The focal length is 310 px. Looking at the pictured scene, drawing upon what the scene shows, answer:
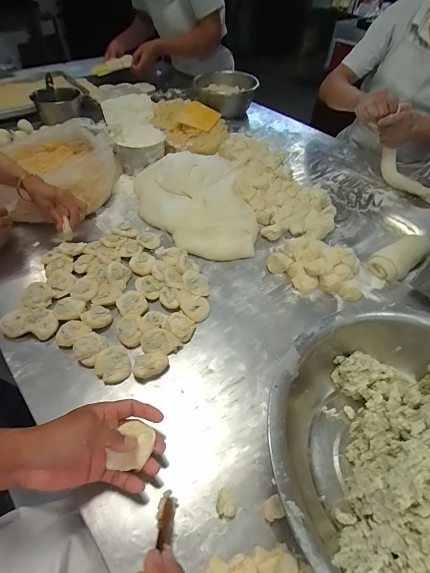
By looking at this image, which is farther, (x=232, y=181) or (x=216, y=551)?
(x=232, y=181)

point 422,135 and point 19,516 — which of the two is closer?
point 19,516

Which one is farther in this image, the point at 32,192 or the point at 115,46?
the point at 115,46

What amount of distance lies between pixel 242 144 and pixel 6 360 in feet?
2.959

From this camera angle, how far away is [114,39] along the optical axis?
1500 millimetres

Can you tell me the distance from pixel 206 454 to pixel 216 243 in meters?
0.428

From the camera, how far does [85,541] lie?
41.9 cm

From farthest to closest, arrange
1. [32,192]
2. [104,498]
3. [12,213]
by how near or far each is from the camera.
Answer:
[12,213], [32,192], [104,498]

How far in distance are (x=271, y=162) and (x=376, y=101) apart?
321mm

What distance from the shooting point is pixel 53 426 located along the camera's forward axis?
35.5 cm

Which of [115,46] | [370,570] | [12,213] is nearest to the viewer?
[370,570]

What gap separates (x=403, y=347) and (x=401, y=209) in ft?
1.819

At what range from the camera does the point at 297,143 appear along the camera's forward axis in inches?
44.09

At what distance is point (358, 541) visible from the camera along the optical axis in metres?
0.352

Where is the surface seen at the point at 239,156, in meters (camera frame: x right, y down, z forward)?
(0.076, -0.406, 0.974)

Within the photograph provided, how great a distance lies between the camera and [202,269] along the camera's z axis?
2.216ft

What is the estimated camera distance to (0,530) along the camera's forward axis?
0.414 meters

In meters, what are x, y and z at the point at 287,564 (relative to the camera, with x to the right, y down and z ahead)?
(0.083, 0.318, 0.357)

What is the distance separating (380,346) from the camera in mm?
503

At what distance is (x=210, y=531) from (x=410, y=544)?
21.9 cm

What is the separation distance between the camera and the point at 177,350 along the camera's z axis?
1.777ft

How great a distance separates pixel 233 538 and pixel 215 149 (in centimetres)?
97.1

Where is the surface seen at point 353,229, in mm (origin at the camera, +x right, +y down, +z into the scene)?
(355, -145, 796)
